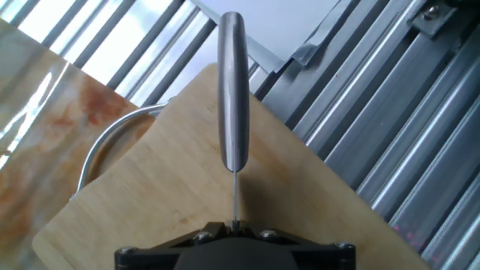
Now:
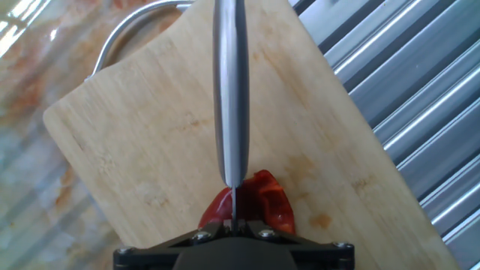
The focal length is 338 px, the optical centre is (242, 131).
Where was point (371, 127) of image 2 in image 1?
[354, 190]
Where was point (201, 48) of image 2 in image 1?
[177, 147]
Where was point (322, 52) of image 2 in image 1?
[290, 128]
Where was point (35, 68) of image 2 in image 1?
[20, 196]
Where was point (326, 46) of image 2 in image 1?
[292, 123]
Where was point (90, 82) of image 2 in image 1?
[75, 200]
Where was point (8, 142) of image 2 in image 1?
out of view
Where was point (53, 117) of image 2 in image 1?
[42, 242]
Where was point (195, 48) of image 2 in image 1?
[171, 148]
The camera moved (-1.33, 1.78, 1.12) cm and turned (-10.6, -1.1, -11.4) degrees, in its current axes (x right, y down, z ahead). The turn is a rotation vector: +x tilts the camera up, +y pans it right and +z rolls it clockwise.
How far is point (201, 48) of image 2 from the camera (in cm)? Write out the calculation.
Same point in image 1: (177, 147)
Lens distortion: small
Corrected for the turn = (177, 147) rotated by (10.6, 1.1, 11.4) degrees = (187, 72)
Shift in y = 72 - 48 = 24 px
Pixels from centre = 72 - 131 = -59 px
Depth = (focal length * move down - pixels from centre * move ahead) / shift = (338 * 1.78 - (-59) * 1.12) / 24 = (601.64 - (-66.08)) / 24 = 667.72 / 24 = 27.8 cm
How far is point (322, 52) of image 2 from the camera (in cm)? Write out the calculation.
Same point in image 1: (290, 128)
Lens distortion: small
Corrected for the turn = (290, 128) rotated by (10.6, 1.1, 11.4) degrees = (303, 75)
Shift in y = 75 - 52 = 23 px
Pixels from centre = 75 - 131 = -56 px
Depth = (focal length * move down - pixels from centre * move ahead) / shift = (338 * 1.78 - (-56) * 1.12) / 23 = (601.64 - (-62.72)) / 23 = 664.36 / 23 = 28.9 cm
